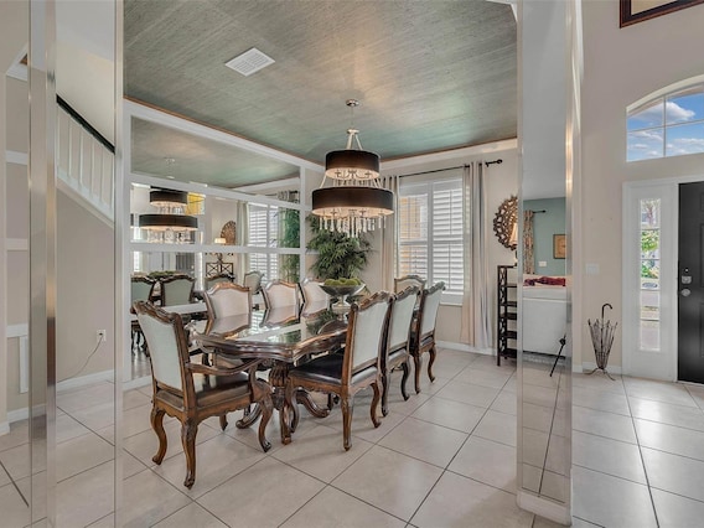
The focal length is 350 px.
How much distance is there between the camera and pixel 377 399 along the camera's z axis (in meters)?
2.64

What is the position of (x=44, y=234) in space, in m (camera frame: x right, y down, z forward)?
(-1.04, -0.10, 1.22)

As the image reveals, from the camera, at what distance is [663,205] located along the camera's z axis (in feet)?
11.3

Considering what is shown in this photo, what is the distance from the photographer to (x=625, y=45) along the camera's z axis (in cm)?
357

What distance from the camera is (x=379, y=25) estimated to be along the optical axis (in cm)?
234

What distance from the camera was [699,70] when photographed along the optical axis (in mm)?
3197

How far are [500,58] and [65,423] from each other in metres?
3.41

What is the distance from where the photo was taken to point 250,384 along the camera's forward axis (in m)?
2.25

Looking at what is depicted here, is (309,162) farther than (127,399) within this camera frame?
Yes

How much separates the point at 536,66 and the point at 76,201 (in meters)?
2.06

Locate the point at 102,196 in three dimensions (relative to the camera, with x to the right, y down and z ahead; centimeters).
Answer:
(-95, -26, 137)

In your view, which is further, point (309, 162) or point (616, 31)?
point (309, 162)

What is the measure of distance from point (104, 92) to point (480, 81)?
285 centimetres

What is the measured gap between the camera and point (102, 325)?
1.46m

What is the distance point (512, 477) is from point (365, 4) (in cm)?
298

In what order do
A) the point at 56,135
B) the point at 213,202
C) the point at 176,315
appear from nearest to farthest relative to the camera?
1. the point at 56,135
2. the point at 176,315
3. the point at 213,202

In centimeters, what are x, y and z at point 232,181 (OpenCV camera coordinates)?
(-158, -109, 469)

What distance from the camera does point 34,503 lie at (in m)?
1.28

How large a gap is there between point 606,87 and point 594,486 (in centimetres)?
393

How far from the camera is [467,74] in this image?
9.67ft

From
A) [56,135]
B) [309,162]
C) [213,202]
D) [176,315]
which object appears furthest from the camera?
[309,162]

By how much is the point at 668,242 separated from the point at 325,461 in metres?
3.90

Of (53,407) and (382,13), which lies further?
(382,13)
